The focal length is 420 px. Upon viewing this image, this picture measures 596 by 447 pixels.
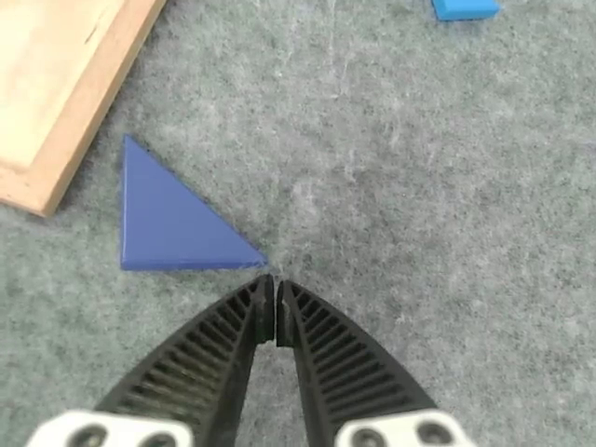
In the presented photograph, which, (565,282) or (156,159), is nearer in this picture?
(156,159)

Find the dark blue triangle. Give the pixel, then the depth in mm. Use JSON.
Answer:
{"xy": [164, 219], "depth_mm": 145}

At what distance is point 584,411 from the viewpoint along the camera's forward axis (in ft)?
0.604

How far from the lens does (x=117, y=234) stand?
149 millimetres

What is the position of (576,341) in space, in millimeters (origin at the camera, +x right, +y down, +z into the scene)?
(128, 55, 192)

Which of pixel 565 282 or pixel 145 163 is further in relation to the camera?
pixel 565 282

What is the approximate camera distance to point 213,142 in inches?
6.62

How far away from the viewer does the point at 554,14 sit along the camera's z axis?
24.1cm

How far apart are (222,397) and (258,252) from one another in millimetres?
70

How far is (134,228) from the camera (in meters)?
0.141

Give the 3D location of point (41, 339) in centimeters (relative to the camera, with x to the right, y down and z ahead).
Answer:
(-8.0, 3.8, 13.5)

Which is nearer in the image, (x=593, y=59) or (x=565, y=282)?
(x=565, y=282)

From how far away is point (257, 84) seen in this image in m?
0.180

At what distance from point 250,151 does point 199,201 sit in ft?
0.110

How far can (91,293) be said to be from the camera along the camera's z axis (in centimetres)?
14.2

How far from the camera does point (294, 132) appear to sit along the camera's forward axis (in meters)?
0.179

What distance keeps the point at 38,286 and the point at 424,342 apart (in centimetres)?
14.3

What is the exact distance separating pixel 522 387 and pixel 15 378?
190 mm
